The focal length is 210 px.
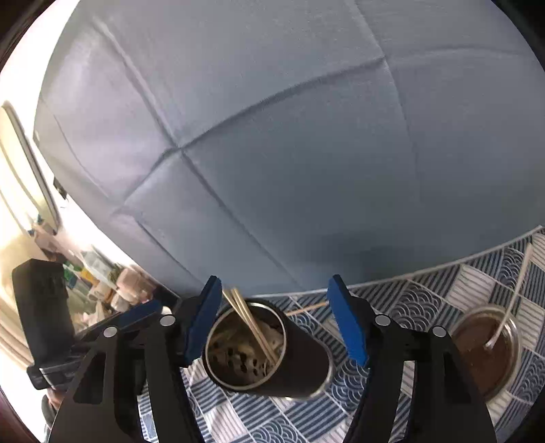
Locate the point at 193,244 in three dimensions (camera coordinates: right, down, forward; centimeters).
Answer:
(-12.3, 2.9, 31.7)

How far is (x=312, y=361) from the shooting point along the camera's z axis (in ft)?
0.650

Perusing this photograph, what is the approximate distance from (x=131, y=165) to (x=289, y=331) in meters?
0.268

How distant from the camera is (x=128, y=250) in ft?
1.340

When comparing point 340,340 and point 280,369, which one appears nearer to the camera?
point 280,369

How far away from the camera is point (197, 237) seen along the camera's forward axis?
0.985 ft

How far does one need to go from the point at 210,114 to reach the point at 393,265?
12.02 inches

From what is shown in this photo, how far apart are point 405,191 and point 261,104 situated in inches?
6.30

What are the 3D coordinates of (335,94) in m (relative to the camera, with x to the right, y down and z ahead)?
(0.049, -0.101, 0.132)

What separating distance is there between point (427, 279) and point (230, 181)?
0.328 meters

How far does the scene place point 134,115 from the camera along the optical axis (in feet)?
0.548

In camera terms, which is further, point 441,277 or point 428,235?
point 441,277

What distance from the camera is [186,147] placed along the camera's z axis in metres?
0.189

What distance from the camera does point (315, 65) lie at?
4.63 inches

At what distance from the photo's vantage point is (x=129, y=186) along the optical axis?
0.248m

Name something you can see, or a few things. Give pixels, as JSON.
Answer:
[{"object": "holder", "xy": [266, 354]}]

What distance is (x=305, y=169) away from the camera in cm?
18.7

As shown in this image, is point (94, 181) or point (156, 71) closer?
point (156, 71)
